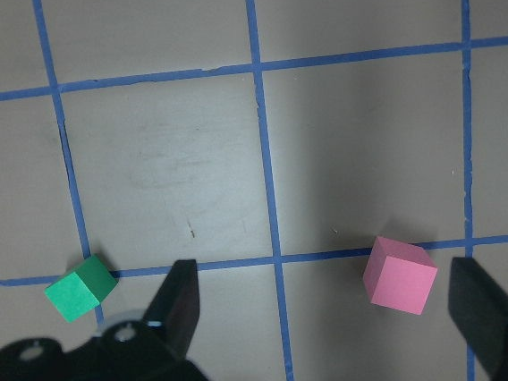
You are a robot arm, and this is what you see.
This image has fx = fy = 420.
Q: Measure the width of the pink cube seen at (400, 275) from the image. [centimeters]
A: 7.9 centimetres
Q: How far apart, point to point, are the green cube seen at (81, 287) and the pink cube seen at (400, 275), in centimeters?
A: 35.7 centimetres
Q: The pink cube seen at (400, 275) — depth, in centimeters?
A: 45.6 centimetres
